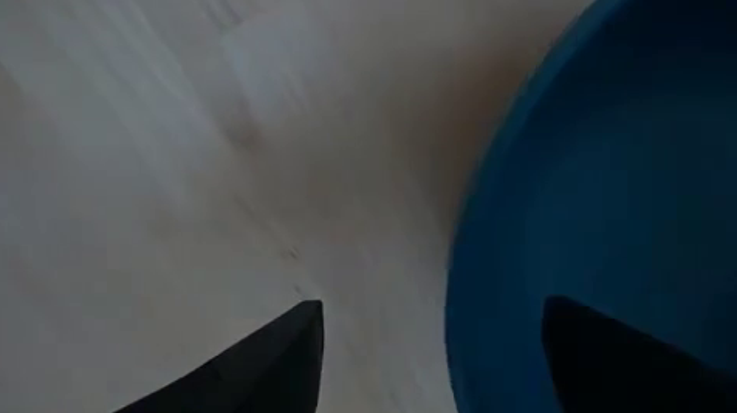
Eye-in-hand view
1. how far from the teal-blue bowl at (658, 211) are the gripper tips right now
Round it. Spell it out.
eleven centimetres
